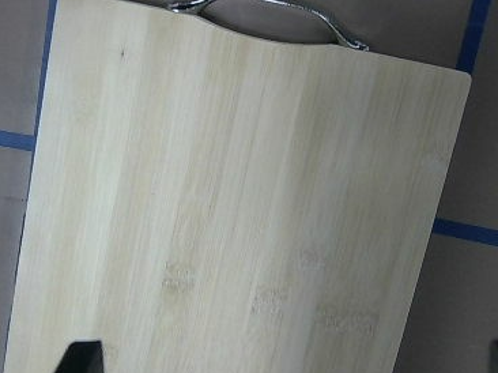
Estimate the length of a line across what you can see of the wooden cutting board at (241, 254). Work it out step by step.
Actual size ≈ 23.9 cm
Edges: (27, 210), (412, 290)
Apparent size = √((412 - 27)² + (290 - 210)²) = 393 px
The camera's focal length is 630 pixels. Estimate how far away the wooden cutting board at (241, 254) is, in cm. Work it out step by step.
Distance = focal length × actual size / apparent size = 630 × 23.9 / 393 = 38.3 cm
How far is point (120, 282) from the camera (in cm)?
39.1
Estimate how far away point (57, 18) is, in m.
0.368
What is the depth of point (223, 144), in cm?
37.1
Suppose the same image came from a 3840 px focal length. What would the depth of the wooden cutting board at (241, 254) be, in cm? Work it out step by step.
Distance = focal length × actual size / apparent size = 3840 × 23.9 / 393 = 233.5 cm
